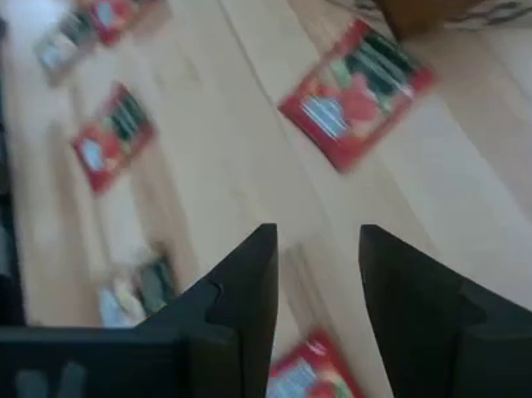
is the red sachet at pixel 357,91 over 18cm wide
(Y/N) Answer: N.
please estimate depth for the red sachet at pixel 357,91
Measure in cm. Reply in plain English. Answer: The red sachet at pixel 357,91 is at a depth of 25.2cm.
